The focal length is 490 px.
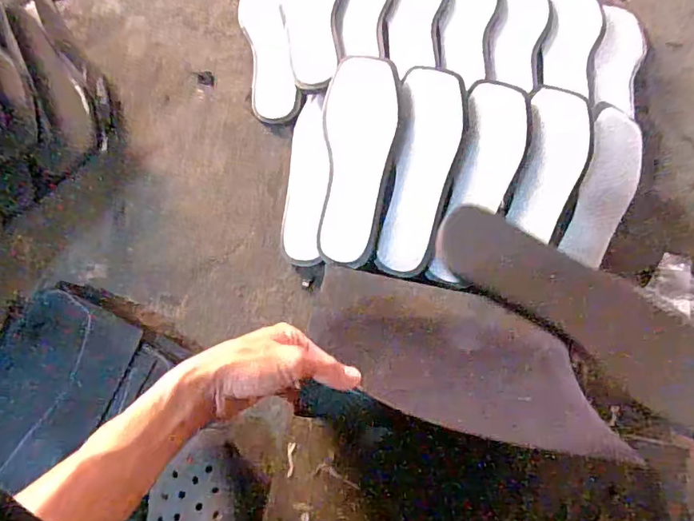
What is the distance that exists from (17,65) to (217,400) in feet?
1.639

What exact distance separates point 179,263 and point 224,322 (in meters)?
0.098

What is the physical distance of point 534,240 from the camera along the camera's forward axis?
0.565 meters

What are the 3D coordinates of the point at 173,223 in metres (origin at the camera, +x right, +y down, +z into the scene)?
(-0.223, -0.048, 0.631)

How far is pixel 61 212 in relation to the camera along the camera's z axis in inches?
23.26

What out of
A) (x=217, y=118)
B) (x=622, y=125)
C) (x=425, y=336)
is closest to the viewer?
(x=425, y=336)

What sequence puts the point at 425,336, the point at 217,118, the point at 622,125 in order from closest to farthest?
the point at 425,336 < the point at 622,125 < the point at 217,118

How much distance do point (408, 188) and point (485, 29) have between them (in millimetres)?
276

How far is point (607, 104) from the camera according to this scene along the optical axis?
2.024 ft

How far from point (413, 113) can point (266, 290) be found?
0.279m

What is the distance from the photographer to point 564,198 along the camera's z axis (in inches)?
22.32

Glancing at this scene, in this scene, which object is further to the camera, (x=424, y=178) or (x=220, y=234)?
(x=220, y=234)

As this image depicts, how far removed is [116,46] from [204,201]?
294mm

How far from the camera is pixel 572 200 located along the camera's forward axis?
1.876 ft

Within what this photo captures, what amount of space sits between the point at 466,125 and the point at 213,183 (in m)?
0.329

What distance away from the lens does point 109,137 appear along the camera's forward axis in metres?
0.625

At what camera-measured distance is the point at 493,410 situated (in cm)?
51.6

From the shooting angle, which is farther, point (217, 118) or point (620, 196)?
point (217, 118)

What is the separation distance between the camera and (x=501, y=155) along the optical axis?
578mm

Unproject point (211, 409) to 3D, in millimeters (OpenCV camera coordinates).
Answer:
(-105, 115, 380)

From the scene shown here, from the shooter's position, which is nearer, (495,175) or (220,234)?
(495,175)

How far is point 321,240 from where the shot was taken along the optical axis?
58.0 centimetres

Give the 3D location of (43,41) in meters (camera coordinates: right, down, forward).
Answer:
(-0.389, -0.281, 0.630)
